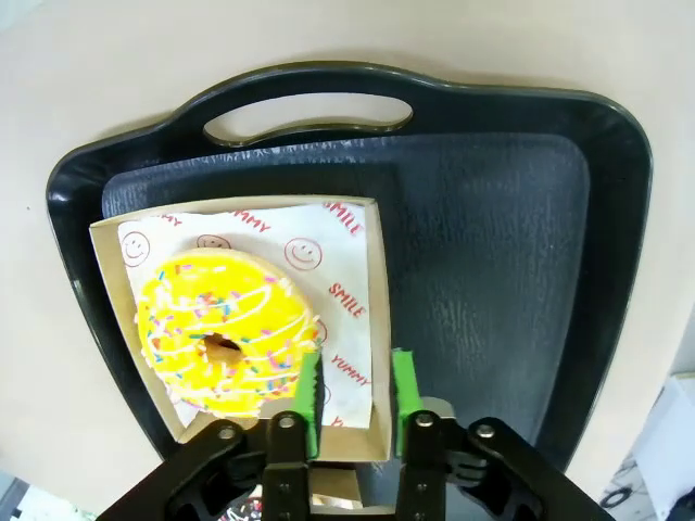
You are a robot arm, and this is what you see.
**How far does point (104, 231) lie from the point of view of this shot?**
6.6in

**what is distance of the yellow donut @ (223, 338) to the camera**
6.7in

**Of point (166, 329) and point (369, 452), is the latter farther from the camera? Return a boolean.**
true

